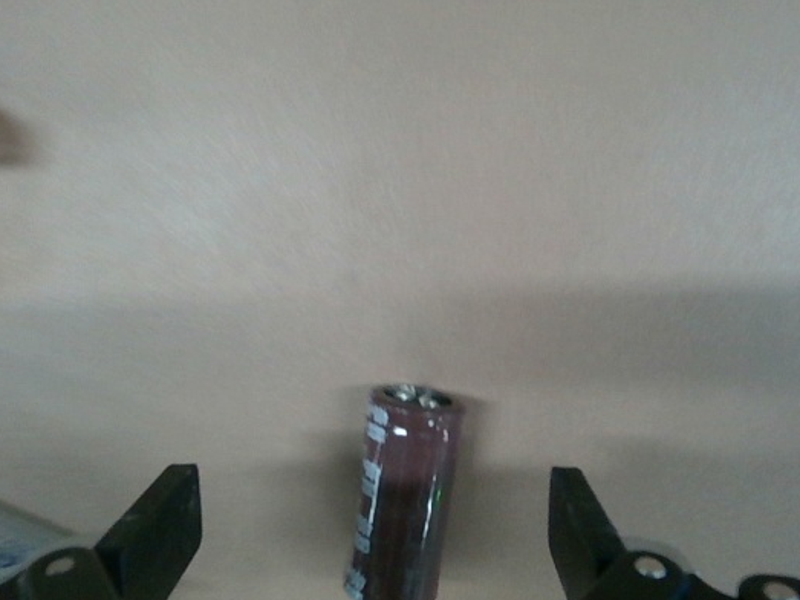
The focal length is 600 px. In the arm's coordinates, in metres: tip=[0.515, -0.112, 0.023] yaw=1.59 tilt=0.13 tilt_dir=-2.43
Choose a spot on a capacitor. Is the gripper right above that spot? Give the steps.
Capacitor: pixel (407, 502)
Going straight down, the gripper lands at: (378, 489)
Error right in the image ≈ 0.009 m
Error up in the image ≈ -0.004 m
Image right, in the arm's axes = (cos(yaw), sin(yaw)) = (cos(1.59), sin(1.59)) = (-0.019, 1.000)
Image up, in the arm's axes = (-sin(yaw), cos(yaw)) = (-1.000, -0.019)
Move = error right * image right + error up * image up = 0.009 * (-0.019, 1.000) + (-0.004) * (-1.000, -0.019) = (0.004, 0.009) m
Goal = tip + move = (0.515, -0.112) + (0.004, 0.009) = (0.519, -0.103) m
Distance to move = sqrt(0.004^2 + 0.009^2) = 0.010 m
Lined up (within 0.02 m)? 0.010 < 0.02, so yes
